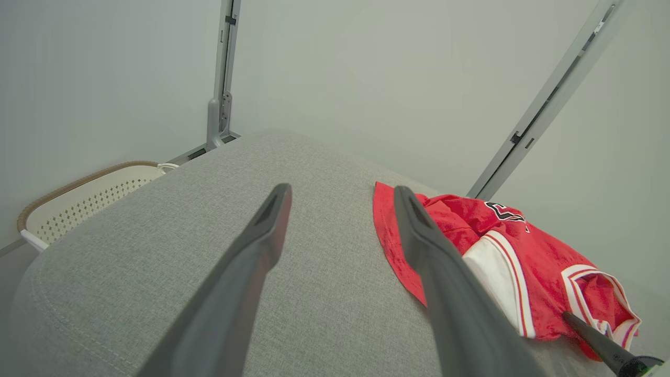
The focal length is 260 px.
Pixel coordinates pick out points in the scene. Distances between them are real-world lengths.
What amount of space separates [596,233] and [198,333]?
116.2 centimetres

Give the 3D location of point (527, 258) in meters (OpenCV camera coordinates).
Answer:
(0.253, 0.103, 0.326)

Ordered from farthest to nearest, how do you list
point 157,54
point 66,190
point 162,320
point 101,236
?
point 157,54 > point 66,190 > point 101,236 > point 162,320

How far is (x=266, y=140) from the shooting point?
0.52m

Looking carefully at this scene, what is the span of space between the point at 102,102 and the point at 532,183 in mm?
1179

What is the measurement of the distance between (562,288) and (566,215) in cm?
68.6

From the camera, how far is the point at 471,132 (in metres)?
0.80

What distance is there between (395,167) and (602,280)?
63.4 cm

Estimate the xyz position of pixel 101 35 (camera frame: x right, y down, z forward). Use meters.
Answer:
(-0.453, -0.283, 0.470)

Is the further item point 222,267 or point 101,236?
point 101,236

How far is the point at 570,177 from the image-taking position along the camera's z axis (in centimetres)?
75.9

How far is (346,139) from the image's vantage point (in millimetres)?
933

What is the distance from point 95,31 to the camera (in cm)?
45.7

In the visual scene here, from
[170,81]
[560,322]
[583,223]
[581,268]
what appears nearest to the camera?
[560,322]

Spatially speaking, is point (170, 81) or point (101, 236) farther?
point (170, 81)

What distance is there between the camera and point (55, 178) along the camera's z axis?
19.05 inches

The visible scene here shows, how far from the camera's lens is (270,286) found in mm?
263

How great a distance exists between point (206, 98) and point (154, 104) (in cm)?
20.3

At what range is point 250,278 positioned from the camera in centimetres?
6.9

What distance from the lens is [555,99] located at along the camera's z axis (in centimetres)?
69.6

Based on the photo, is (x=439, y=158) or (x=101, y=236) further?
(x=439, y=158)

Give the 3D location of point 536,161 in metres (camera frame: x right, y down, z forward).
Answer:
(0.628, -0.060, 0.774)

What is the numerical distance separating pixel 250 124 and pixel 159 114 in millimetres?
379
